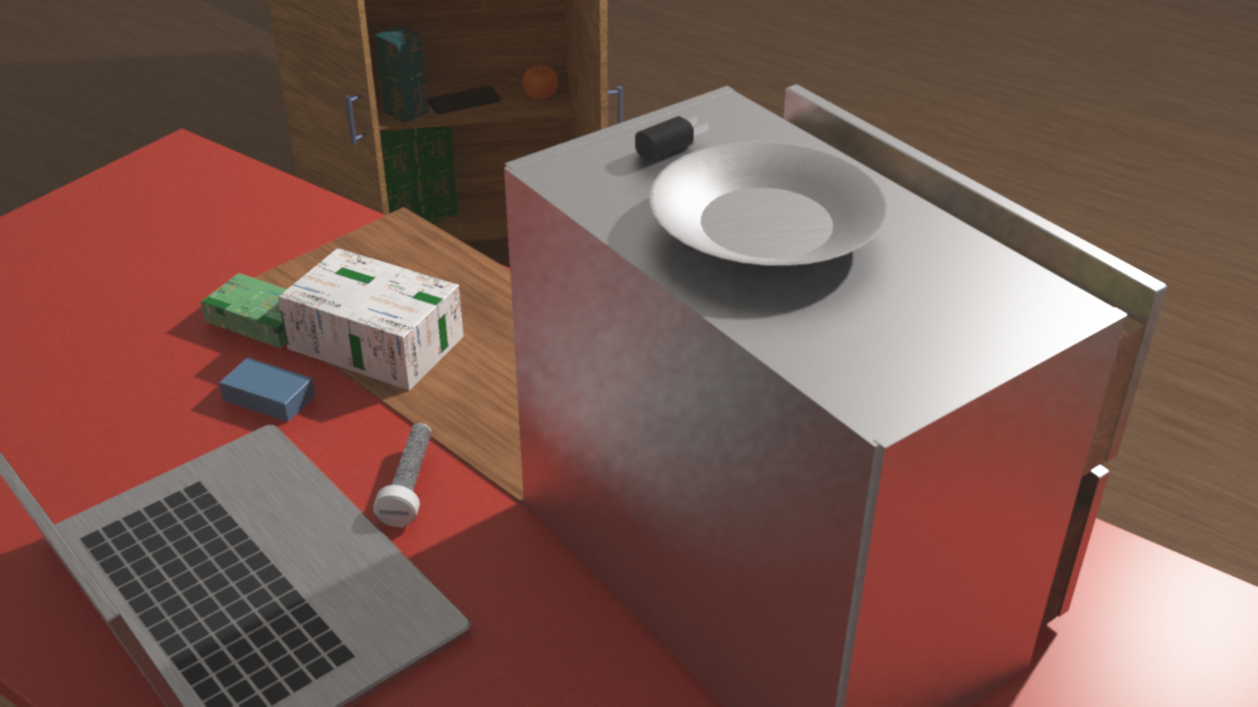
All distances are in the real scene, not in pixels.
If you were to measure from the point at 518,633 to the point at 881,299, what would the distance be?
42.7 cm

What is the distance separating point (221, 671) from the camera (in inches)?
41.82

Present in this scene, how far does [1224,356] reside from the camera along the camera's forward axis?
290.2 centimetres

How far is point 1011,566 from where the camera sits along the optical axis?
0.963 meters

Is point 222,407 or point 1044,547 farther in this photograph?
point 222,407

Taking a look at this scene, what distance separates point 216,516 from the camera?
1.196m

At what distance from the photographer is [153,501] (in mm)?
1213

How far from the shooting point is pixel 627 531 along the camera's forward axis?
1.075 m

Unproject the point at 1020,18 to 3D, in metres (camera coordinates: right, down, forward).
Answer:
(1.218, -1.043, 4.266)

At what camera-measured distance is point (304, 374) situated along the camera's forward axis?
1.376 meters

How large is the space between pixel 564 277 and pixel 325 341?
0.446 metres

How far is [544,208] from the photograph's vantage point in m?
0.990

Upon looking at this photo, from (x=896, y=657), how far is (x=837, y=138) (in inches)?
16.85

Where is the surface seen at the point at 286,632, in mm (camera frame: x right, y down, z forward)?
(-273, 223, 1094)

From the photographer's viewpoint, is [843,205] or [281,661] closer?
[843,205]

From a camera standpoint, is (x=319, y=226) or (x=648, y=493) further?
(x=319, y=226)

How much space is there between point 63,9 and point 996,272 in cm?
405.8
